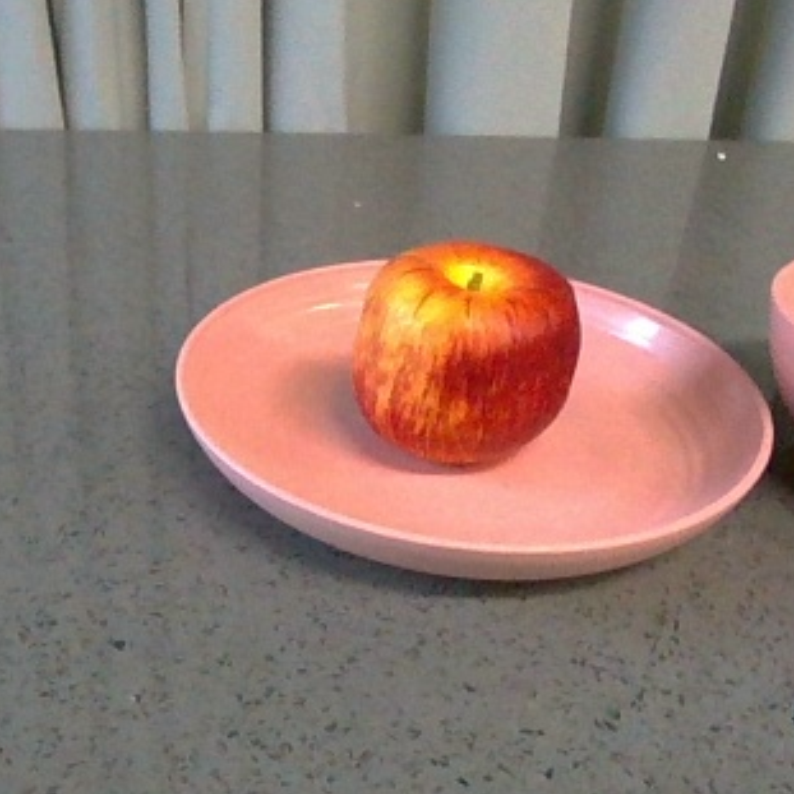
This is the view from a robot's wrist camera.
Question: Planning a pinch grasp on the apple: how wide is it, in cm? Return JSON.
Answer: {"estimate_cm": 6.7}

Question: Give the depth of the apple relative to the camera. I need it in cm. Return JSON.
Answer: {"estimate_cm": 29.5}

Question: Depth to the plate, please. I need it in cm. Return JSON.
Answer: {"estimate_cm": 33.2}

